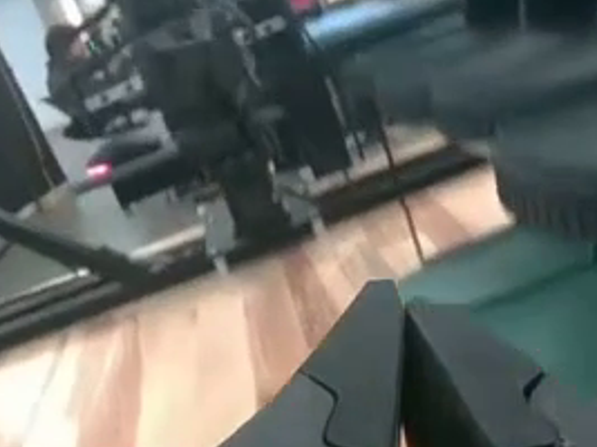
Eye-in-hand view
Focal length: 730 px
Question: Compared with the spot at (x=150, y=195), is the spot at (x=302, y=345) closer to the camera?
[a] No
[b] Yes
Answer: b

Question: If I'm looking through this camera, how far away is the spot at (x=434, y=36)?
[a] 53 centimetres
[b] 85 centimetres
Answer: a

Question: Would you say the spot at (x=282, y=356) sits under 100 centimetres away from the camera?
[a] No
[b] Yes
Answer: b

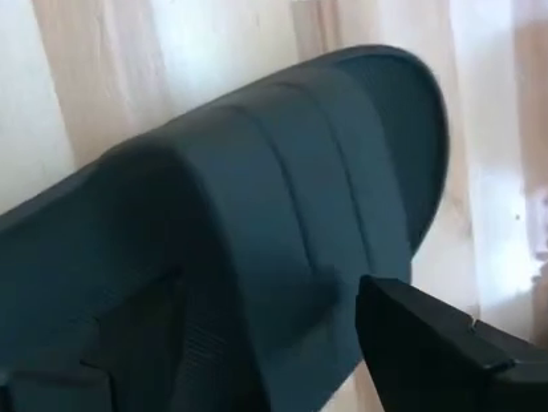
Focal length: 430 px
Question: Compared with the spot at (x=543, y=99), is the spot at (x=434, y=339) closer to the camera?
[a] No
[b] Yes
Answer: b

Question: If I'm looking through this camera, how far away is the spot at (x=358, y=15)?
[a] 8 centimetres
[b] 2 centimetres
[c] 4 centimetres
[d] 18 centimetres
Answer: d

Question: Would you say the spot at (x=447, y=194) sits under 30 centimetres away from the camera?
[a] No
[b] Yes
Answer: b

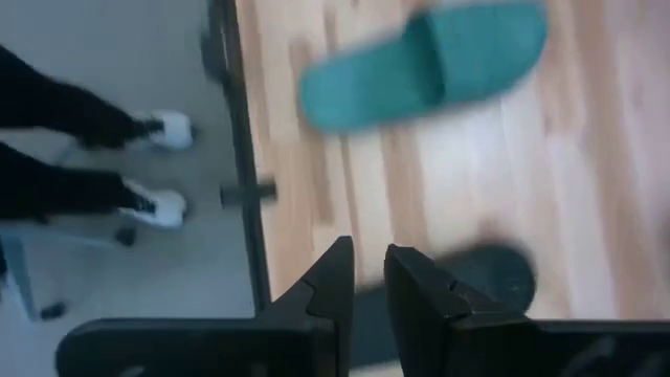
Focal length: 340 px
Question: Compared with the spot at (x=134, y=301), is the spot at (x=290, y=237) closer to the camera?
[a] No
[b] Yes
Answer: b

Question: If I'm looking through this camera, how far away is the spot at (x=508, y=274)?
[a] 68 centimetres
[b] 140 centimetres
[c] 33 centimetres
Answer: c

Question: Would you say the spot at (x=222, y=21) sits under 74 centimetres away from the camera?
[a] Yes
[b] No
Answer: a

